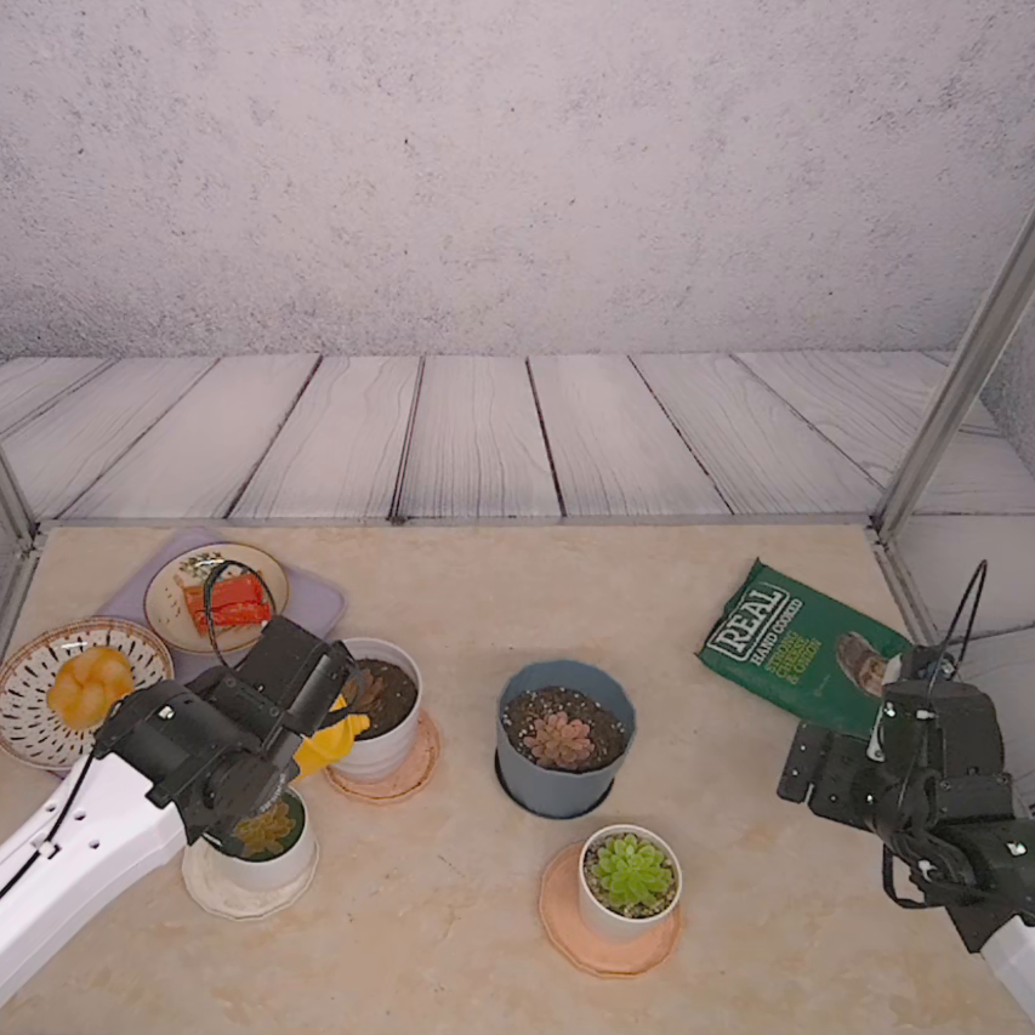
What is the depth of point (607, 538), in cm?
122.6
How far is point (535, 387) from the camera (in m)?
1.113
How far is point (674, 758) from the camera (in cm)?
100.5
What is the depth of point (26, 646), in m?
1.062
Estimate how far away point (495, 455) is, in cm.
118.8
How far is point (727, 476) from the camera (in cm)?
121.6
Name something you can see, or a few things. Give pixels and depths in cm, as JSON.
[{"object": "blue-grey pot pink succulent", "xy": [566, 733], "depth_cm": 89.8}, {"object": "green chips bag", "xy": [823, 654], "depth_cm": 105.4}, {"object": "small white pot green succulent", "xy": [630, 875], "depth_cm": 79.9}, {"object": "lavender placemat", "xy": [314, 607], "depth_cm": 114.7}]
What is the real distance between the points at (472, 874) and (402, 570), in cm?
41.8
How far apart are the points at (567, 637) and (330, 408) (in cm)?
40.5
